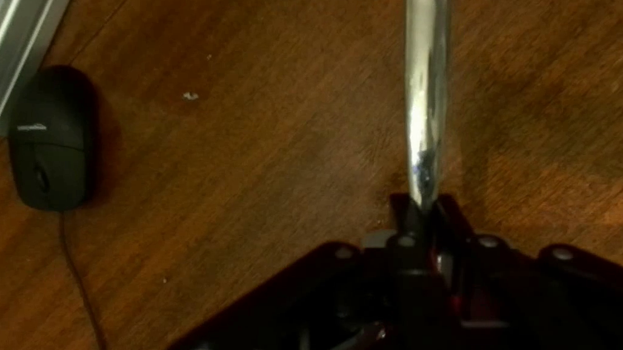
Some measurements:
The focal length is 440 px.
Query: What is the depth value of the black mouse at [53, 138]?
Result: 316 mm.
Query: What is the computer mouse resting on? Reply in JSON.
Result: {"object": "computer mouse", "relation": "on", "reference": "brown wooden surface"}
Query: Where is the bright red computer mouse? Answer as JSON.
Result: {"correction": "the computer mouse is black, not bright red", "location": "left side of the view"}
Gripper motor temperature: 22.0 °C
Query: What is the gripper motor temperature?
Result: 22.0 °C
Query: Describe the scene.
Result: A dark gripper at the bottom of the view is at the end of a shiny, silver rod-like object. Below is a brown wooden surface with a black wired computer mouse on the left. Part of a silver-grey object shows in the top left corner.
